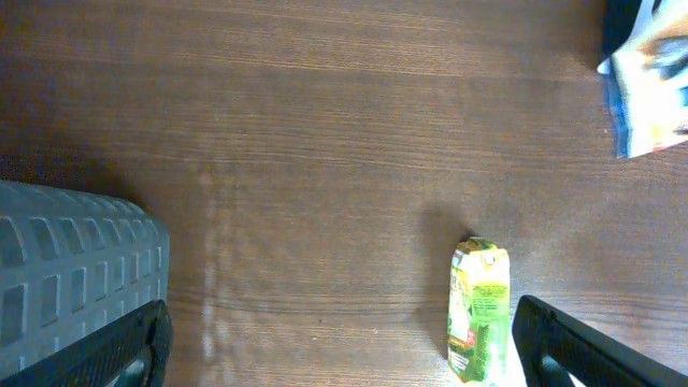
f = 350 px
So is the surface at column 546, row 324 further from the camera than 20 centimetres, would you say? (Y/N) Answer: N
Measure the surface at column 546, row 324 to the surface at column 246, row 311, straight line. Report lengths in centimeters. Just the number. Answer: 34.9
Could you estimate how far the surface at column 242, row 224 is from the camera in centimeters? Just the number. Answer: 38.0
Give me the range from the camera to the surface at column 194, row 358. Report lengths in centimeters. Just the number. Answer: 37.5
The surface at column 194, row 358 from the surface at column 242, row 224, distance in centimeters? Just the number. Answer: 15.4
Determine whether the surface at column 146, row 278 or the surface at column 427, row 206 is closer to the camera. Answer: surface at column 146, row 278
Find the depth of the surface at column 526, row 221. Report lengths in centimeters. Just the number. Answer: 38.3
